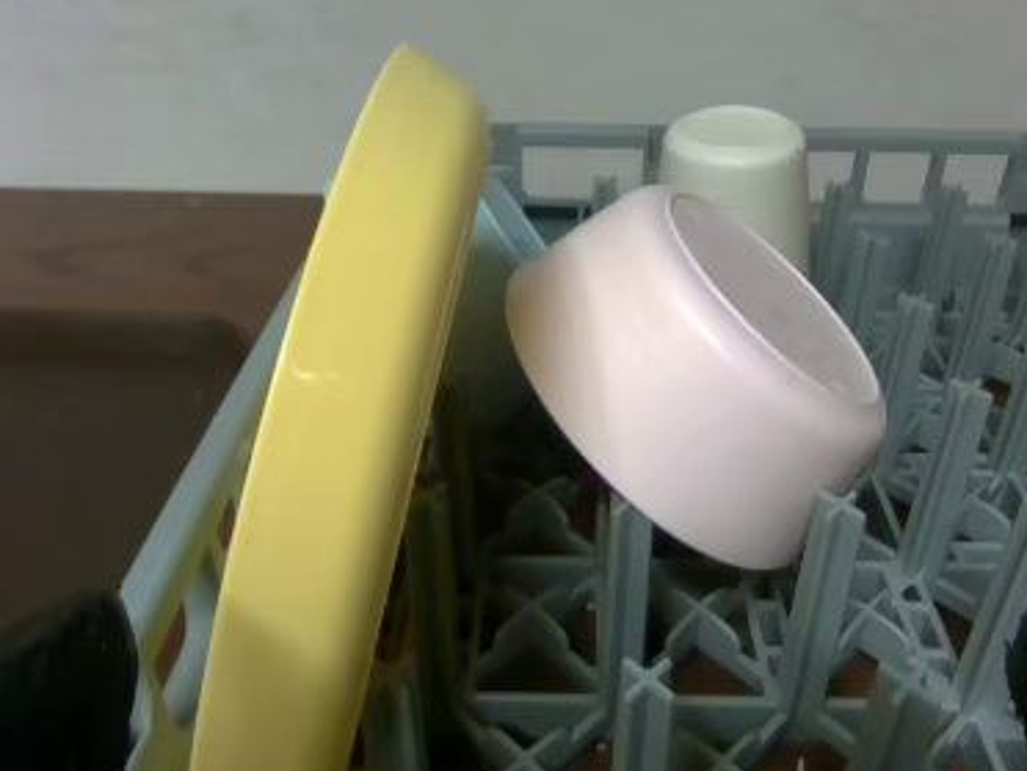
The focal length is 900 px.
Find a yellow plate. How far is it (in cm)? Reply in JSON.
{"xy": [354, 379], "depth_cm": 13.0}
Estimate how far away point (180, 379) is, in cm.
42.2
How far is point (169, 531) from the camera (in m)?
0.207
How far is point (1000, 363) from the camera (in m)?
0.404
